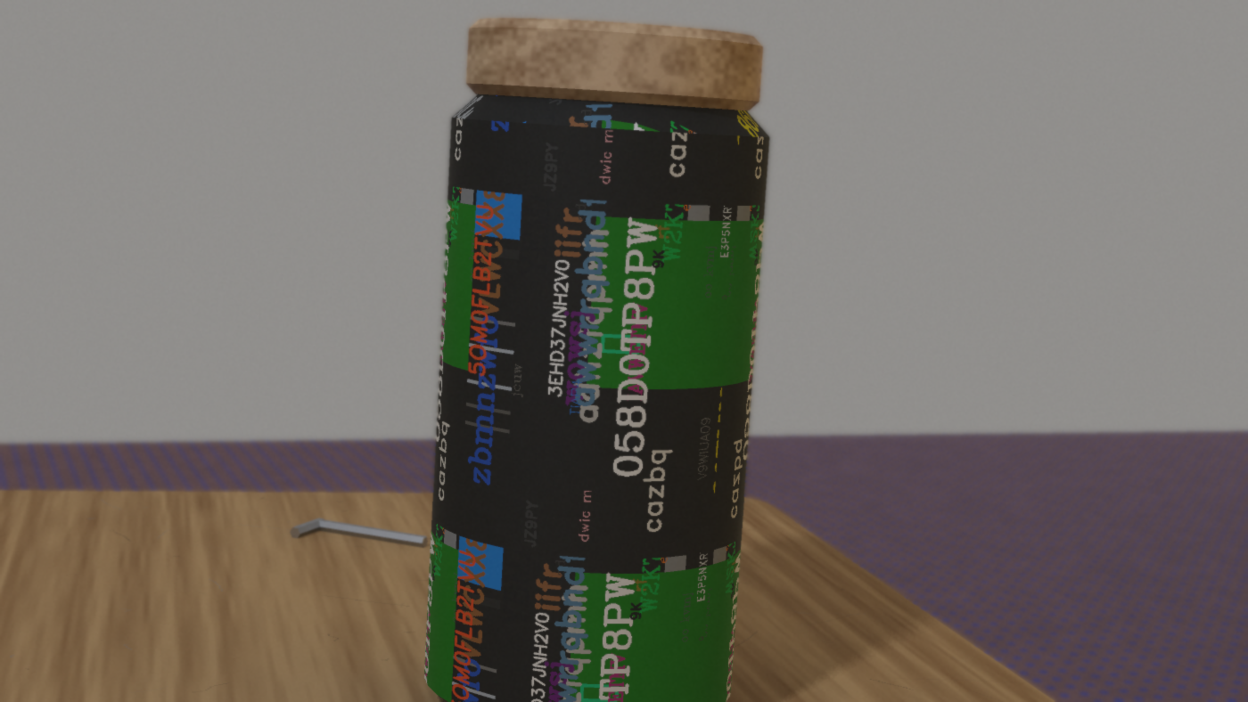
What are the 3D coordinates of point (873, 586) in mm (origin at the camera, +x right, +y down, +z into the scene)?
(69, 66, 501)

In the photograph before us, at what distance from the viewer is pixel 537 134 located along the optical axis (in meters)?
0.340

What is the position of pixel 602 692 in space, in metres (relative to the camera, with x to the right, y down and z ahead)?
(-0.004, 0.067, 0.352)

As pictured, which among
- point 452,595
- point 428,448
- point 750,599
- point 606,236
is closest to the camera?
point 606,236

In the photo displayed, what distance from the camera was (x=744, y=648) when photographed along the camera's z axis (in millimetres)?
435

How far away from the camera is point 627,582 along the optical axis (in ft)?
1.148

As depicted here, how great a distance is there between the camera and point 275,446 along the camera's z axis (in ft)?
15.506

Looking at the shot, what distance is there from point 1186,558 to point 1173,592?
351 millimetres

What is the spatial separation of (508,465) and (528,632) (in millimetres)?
33

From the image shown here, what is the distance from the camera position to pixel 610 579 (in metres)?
0.349

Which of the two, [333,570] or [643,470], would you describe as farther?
[333,570]

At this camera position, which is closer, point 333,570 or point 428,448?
point 333,570

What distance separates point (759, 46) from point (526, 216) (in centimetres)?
5.9

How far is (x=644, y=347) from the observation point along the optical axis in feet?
1.129

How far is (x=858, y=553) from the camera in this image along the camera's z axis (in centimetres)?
393.9

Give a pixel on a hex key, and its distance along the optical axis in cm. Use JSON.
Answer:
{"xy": [358, 532], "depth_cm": 52.0}

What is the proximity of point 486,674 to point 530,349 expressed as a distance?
0.217 ft

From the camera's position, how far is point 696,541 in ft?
1.169
